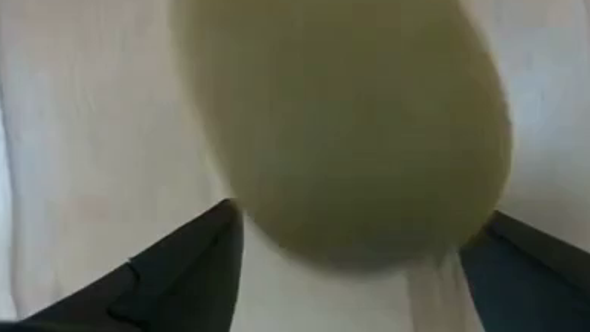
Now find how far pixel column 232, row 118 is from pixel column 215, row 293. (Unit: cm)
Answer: 4.2 centimeters
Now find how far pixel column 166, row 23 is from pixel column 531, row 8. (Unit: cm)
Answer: 8.2 centimeters
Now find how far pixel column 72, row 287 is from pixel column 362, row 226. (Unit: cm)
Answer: 7.5 centimeters
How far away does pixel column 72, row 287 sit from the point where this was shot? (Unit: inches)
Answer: 5.0 inches
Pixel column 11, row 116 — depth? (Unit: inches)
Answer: 5.0 inches
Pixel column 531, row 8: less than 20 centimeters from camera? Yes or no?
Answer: Yes
